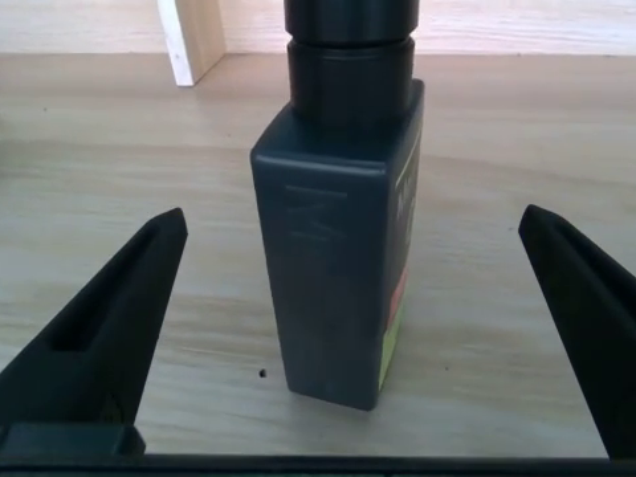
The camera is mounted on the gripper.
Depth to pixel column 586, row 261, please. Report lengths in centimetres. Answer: 9.9 centimetres.
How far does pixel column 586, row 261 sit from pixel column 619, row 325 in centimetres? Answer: 2.2 centimetres.
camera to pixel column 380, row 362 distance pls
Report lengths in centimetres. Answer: 14.3 centimetres.
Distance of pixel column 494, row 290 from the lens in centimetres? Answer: 20.0 centimetres.
